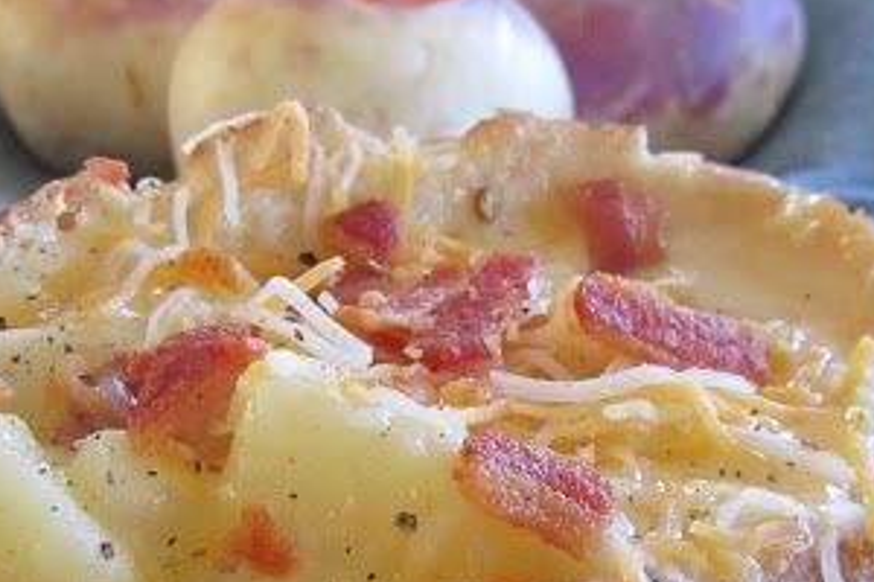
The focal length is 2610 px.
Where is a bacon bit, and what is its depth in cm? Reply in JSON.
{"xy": [438, 309], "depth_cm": 24.6}
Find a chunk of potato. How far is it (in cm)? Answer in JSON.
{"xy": [374, 493], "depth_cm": 21.9}
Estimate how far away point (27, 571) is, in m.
0.217
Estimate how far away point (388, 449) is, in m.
0.218
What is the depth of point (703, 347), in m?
0.244
